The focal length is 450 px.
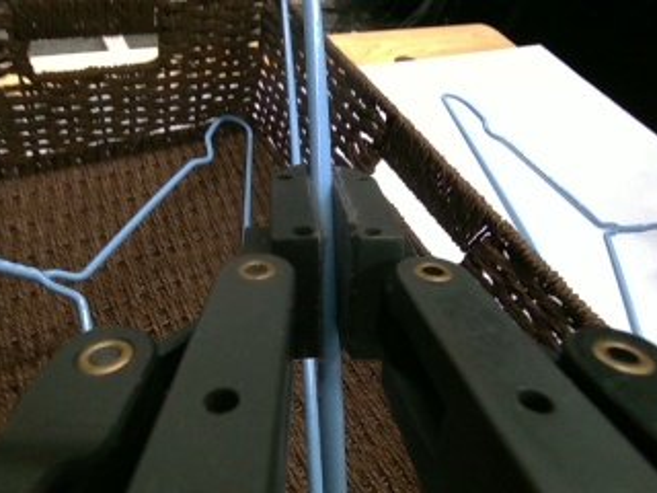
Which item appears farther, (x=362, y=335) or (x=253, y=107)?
(x=253, y=107)

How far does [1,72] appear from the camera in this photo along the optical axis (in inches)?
9.51

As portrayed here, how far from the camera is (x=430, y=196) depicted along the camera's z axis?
24.5cm

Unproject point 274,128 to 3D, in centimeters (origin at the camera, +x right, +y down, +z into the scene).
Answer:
(-4.5, -9.6, 35.8)

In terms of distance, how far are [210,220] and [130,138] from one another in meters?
0.094

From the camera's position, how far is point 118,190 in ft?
0.978

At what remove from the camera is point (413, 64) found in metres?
0.548

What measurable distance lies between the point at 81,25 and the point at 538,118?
0.500 m

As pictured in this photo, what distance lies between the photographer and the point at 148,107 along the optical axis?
1.037 feet

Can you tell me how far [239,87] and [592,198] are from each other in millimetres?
374

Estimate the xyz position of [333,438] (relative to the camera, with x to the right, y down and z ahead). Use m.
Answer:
(0.001, 0.042, 0.099)

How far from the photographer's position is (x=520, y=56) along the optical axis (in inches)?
25.66

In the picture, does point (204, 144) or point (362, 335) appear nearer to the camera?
point (362, 335)

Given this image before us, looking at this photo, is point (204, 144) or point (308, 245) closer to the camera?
point (308, 245)

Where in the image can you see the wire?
[317, 124]

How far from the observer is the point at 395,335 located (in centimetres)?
8.5

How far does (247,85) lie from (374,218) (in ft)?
0.986

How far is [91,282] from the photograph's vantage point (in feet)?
0.828
